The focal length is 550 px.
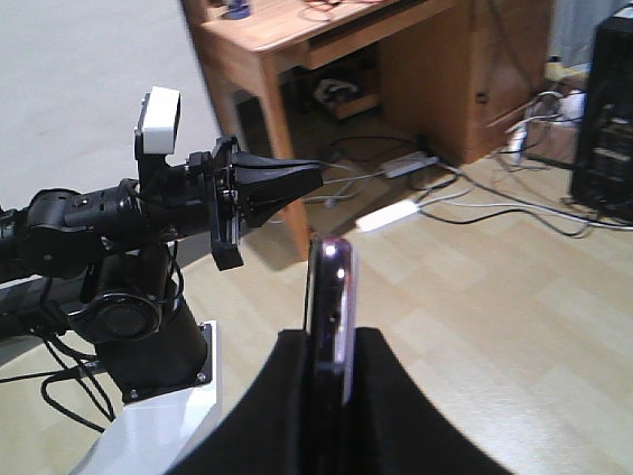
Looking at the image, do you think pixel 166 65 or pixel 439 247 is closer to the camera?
pixel 166 65

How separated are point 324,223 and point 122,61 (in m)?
0.83

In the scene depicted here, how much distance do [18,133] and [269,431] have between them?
61.09 inches

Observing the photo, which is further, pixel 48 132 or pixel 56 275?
pixel 48 132

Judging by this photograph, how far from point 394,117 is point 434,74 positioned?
0.35 m

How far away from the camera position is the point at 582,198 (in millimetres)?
1797

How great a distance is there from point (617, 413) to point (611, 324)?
0.27 metres

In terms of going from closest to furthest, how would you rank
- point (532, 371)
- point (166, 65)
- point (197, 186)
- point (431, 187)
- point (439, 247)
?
point (197, 186) → point (532, 371) → point (166, 65) → point (439, 247) → point (431, 187)

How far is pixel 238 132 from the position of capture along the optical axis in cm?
210.2

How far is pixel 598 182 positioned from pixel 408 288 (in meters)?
0.69

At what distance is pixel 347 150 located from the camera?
2.28m

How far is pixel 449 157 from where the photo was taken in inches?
83.76

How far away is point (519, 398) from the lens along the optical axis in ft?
4.36

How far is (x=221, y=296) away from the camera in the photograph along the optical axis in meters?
1.76

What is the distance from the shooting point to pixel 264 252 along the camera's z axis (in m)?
1.88

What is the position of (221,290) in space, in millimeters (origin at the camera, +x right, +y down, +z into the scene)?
(-303, 171, 1777)

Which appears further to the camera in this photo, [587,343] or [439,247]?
[439,247]

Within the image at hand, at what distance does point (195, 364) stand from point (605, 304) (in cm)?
129.0

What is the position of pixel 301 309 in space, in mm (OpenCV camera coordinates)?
(-43, 217, 1655)

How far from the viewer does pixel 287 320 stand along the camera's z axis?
5.353 ft

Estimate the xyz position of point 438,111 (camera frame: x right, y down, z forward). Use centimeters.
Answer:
(45.8, -47.2, 206.2)

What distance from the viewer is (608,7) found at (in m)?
2.06

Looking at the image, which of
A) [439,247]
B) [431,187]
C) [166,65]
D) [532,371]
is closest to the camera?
[532,371]
